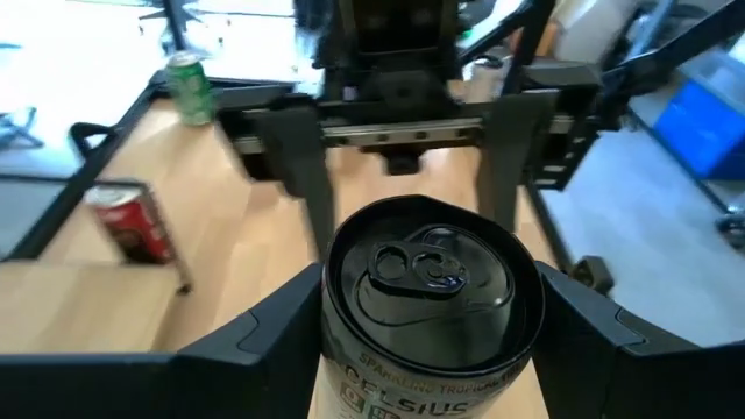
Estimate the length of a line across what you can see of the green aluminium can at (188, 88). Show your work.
Physical span ≈ 6.3 cm
Edges: (173, 94), (207, 82)
Span in the image = √((207 − 173)² + (94 − 82)²) = 36 px
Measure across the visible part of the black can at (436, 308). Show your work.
Physical span ≈ 4.7 cm
Edges: (322, 305), (542, 312)
Span in the image = √((542 − 322)² + (312 − 305)²) = 220 px
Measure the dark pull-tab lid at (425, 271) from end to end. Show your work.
Physical span ≈ 2.4 cm
Edges: (367, 264), (467, 276)
Span in the image = √((467 − 367)² + (276 − 264)²) = 101 px
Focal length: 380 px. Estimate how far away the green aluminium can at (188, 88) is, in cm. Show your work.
Distance from the camera = focal length × physical span ÷ span in the image = 380 × 6.3 ÷ 36 = 66.5 cm
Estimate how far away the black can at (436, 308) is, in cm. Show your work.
Distance from the camera = focal length × physical span ÷ span in the image = 380 × 4.7 ÷ 220 = 8.1 cm
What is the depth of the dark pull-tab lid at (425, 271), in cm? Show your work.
Distance from the camera = focal length × physical span ÷ span in the image = 380 × 2.4 ÷ 101 = 9.0 cm
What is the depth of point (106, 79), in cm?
239.6
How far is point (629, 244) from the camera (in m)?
1.77
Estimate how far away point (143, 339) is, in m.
0.39
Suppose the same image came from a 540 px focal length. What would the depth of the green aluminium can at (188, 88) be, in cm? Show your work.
Distance from the camera = focal length × physical span ÷ span in the image = 540 × 6.3 ÷ 36 = 94.5 cm
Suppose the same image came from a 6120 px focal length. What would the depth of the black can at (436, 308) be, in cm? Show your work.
Distance from the camera = focal length × physical span ÷ span in the image = 6120 × 4.7 ÷ 220 = 130.7 cm
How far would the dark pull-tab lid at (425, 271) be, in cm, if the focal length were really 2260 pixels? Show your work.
Distance from the camera = focal length × physical span ÷ span in the image = 2260 × 2.4 ÷ 101 = 53.7 cm
